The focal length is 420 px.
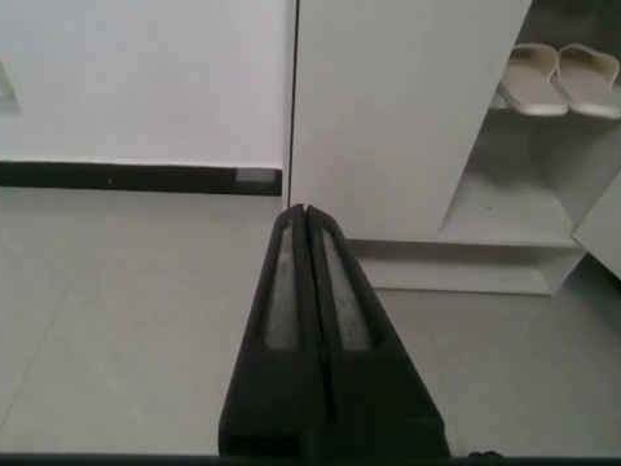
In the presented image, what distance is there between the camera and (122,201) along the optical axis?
0.824 metres

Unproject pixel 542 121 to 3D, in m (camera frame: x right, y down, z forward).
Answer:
(0.402, -0.195, 0.779)

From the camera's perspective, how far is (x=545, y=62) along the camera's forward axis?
1.928ft

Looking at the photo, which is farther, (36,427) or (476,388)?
(476,388)

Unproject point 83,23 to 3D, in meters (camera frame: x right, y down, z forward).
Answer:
(-0.354, -0.326, 0.629)

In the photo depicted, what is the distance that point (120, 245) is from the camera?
2.448ft

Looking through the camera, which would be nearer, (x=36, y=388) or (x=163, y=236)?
(x=36, y=388)

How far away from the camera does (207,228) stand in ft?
2.597

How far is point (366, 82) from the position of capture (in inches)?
18.06

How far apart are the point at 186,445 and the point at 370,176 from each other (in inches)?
16.44

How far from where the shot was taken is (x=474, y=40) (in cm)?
44.1

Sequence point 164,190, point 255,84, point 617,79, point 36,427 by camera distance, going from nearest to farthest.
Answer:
point 36,427 < point 617,79 < point 255,84 < point 164,190

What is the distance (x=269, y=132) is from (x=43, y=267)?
1.545 ft

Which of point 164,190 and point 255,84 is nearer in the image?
point 255,84

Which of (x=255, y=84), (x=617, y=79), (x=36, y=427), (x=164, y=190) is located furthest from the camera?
(x=164, y=190)

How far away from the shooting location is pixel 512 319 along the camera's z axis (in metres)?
0.719

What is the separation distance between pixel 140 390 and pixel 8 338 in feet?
0.776

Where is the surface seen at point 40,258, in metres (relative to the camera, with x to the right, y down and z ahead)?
(-0.485, 0.045, 0.713)

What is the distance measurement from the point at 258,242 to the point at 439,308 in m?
0.332

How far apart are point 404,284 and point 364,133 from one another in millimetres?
310

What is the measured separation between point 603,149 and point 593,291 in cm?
27.2

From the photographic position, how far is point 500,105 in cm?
56.2

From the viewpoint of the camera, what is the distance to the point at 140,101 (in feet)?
2.371
